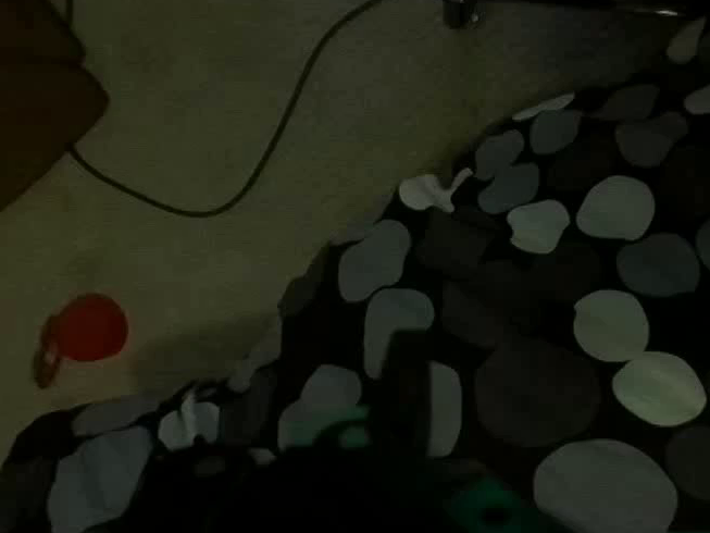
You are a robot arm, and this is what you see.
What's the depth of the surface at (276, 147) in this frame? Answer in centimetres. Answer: 138.6 centimetres
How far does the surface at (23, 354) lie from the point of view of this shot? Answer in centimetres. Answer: 166.8 centimetres
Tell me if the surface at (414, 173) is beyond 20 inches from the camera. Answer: Yes
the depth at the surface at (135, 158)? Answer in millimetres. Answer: 1495 millimetres
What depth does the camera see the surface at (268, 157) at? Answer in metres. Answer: 1.395 metres
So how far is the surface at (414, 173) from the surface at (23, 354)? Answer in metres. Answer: 0.873 metres
